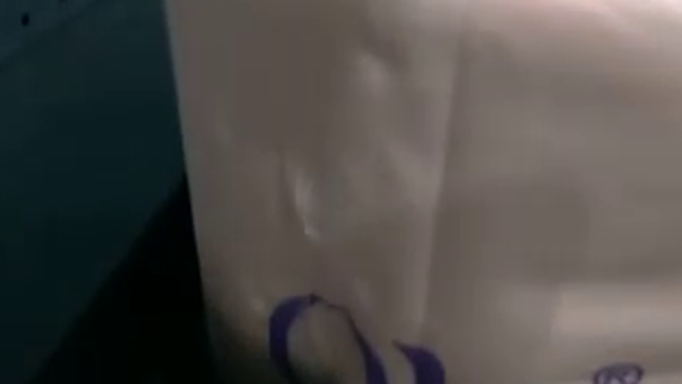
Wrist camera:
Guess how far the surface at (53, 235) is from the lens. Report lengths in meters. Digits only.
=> 0.290
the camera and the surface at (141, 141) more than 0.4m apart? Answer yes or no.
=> No.
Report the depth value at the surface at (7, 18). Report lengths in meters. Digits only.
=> 0.335
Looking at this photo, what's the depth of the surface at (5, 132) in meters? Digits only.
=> 0.319
